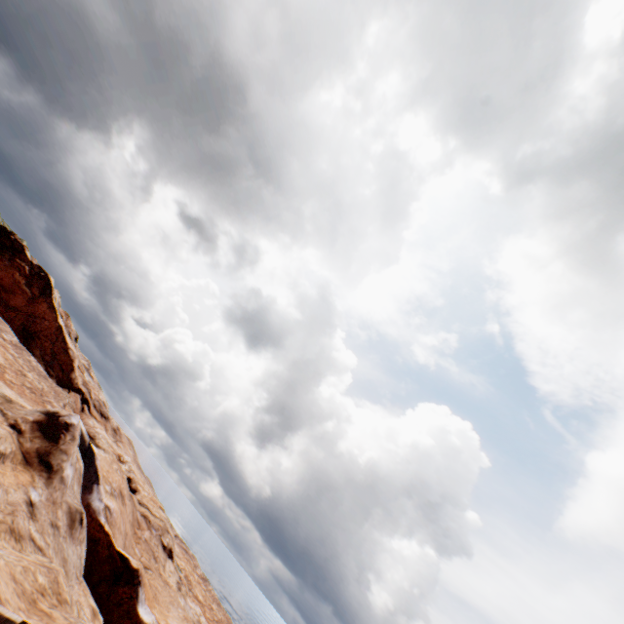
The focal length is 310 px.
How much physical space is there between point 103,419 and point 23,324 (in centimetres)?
1934

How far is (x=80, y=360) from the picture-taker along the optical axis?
199 ft

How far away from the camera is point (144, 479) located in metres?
54.2

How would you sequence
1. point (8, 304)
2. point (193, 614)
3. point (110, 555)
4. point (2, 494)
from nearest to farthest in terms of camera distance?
1. point (2, 494)
2. point (110, 555)
3. point (193, 614)
4. point (8, 304)

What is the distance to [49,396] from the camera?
27359mm

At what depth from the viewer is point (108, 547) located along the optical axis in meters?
23.2

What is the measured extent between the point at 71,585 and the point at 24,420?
31.4 ft

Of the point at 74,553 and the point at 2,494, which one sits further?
the point at 74,553

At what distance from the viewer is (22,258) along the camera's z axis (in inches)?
1716

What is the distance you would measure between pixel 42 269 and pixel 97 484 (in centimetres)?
3462

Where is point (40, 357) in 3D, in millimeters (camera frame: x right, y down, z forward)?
(-36526, 6099, 41969)

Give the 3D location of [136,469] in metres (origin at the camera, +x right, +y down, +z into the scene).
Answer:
(-29.35, 26.26, 52.03)

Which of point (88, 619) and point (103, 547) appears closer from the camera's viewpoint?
point (88, 619)

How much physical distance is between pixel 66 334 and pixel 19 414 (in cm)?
3103

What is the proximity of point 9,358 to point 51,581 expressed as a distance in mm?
21423

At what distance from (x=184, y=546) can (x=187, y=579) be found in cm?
855

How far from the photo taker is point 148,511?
3541 centimetres

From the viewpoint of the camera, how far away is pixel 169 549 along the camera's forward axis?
35188mm

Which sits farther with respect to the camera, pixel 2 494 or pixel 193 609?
pixel 193 609

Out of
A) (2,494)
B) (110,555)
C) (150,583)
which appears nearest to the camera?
(2,494)

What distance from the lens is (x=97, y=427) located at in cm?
4562

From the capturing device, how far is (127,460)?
139ft

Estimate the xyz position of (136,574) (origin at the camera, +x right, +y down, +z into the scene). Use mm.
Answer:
(-12947, 19331, 22953)
